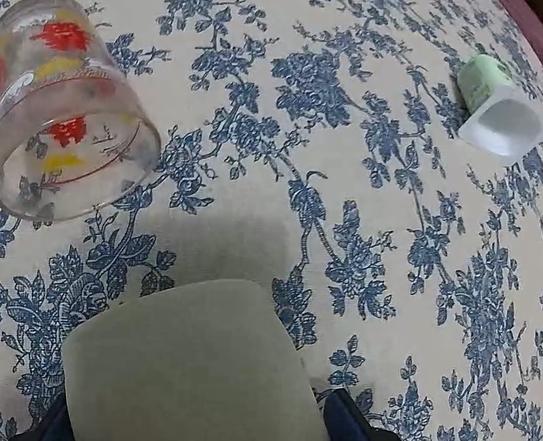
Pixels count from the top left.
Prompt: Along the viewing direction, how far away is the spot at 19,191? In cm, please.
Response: ~14 centimeters

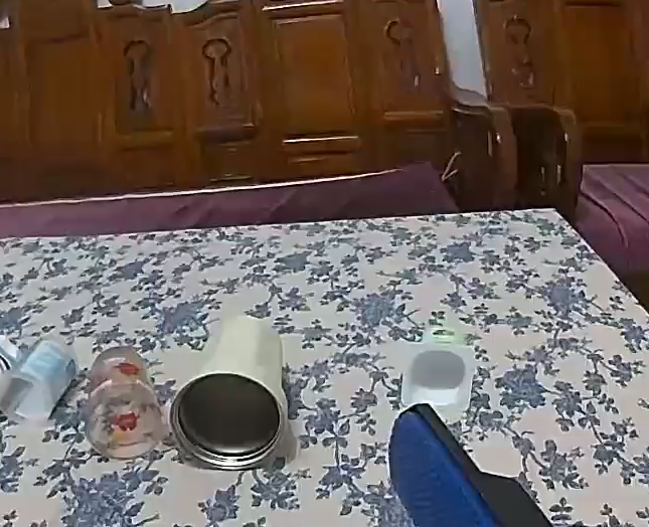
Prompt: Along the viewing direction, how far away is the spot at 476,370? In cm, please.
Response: ~59 centimeters

